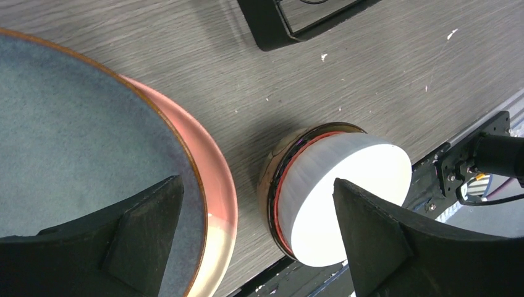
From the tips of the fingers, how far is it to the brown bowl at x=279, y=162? 6.1 centimetres
